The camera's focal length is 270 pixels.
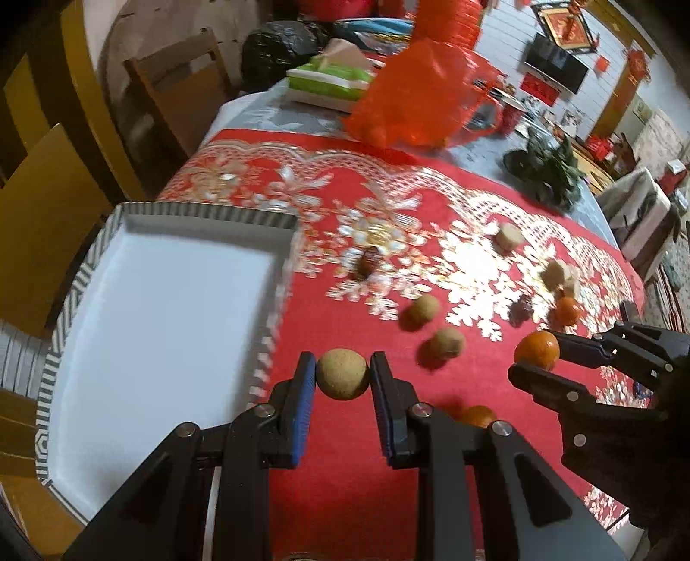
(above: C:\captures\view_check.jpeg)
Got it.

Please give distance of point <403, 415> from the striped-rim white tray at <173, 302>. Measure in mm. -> around 215 millimetres
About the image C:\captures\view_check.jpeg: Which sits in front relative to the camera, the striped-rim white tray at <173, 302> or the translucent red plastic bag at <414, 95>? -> the striped-rim white tray
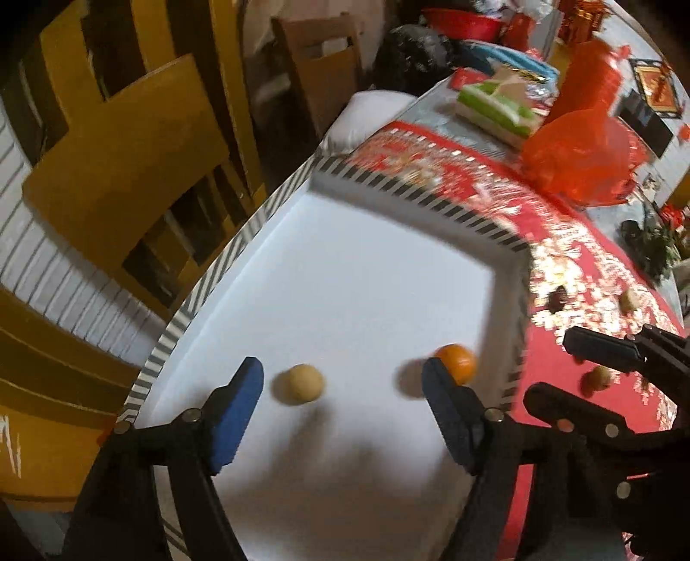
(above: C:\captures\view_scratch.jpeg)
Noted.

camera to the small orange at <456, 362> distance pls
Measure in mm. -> around 149 millimetres
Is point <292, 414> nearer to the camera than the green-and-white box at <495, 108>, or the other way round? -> point <292, 414>
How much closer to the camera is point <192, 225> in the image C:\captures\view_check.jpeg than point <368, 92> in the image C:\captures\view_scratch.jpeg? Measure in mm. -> 465 millimetres
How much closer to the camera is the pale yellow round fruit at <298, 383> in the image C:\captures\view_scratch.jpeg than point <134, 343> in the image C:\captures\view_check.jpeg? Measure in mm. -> 28 millimetres
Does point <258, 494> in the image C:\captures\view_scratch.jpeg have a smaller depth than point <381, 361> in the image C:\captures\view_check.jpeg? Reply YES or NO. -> NO
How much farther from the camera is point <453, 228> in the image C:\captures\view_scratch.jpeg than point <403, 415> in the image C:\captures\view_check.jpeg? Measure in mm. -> 148 millimetres
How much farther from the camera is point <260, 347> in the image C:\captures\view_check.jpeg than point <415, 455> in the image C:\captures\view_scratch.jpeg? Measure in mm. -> 45 millimetres
